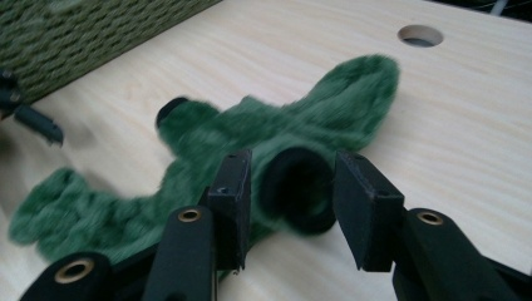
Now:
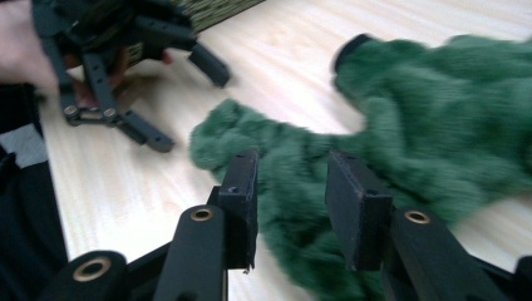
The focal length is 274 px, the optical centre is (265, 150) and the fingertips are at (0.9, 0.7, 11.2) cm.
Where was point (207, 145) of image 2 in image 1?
[20, 225]
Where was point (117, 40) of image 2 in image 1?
out of view
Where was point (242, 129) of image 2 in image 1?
[60, 203]
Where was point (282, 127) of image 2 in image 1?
[93, 197]
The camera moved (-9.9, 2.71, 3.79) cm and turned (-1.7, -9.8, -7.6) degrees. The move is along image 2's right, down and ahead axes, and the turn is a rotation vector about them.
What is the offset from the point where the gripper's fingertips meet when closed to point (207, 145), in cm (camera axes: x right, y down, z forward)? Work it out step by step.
Same point in image 1: (20, 225)
Lens distortion: small
Without the rotation = (20, 225) rotated by (1.7, 9.8, 7.6) degrees = (89, 182)
Disparity in x = 89 − 207 = -118 px
Pixels from centre = 89 − 265 = -176 px
Depth = (focal length × move right − pixels from centre × move ahead) ÷ disparity = (274 × (-9.9) − (-176) × 3.79) ÷ (-118) = (-2712.6 − (-667.04)) ÷ (-118) = -2045.56 ÷ (-118) = 17.3 cm
Right of the camera = (x − centre x) × depth ÷ focal length = (207 − 265) × 17.3 ÷ 274 = -3.7 cm
Down from the camera = (y − centre y) × depth ÷ focal length = (145 − 150) × 17.3 ÷ 274 = -0.3 cm
Offset = (right, down, depth) − fingertips = (-3.7, -0.3, 17.3) − (0.9, 0.7, 11.2) = (-4.6, -1.0, 6.1) cm
Between the fingers? no
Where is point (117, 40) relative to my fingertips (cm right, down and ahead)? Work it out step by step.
Same point in image 1: out of view, so can't triangulate
Estimated depth ≈ 21.2 cm
Right of the camera ≈ -11.6 cm
Down from the camera ≈ -8.6 cm
Offset = (right, down, depth) − fingertips = (-11.6, -8.6, 21.2) − (0.9, 0.7, 11.2) = (-12.5, -9.3, 10.0) cm
Between the fingers? no
